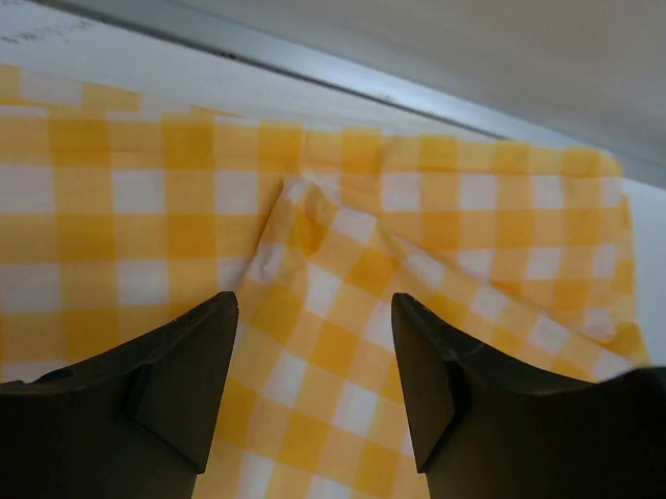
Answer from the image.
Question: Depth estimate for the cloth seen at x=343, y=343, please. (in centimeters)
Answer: 23.4 centimeters

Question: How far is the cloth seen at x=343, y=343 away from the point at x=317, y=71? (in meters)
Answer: 0.171 meters

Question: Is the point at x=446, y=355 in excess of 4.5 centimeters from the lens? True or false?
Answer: true

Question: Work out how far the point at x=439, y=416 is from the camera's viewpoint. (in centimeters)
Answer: 8.6 centimeters

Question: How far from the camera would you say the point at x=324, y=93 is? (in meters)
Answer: 0.259 meters

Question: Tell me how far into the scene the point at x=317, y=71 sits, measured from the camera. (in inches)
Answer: 10.2 inches

